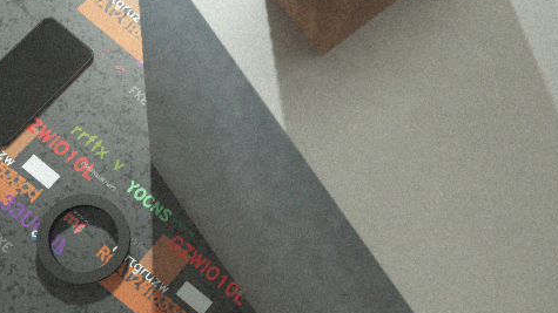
Estimate, in the real 3D scene, the distance from the surface at <54, 53> to the phone located at <25, 81>. Answer in a sentence.
Answer:
The vector from the surface at <54, 53> to the phone located at <25, 81> has a length of 48mm.
How far does the surface at <54, 53> lie from the point of view of this shot? Answer in a sentence.
Answer:
The camera sees the surface at <54, 53> at a depth of 792mm.
The surface at <524, 84> or the surface at <182, 192>: which one is farther away from the camera? Answer in a sentence.
Answer:
For the surface at <524, 84> versus the surface at <182, 192>, the deeper object is the surface at <182, 192>.
Is the camera more than 360mm away from the phone located at <25, 81>?
Answer:
yes
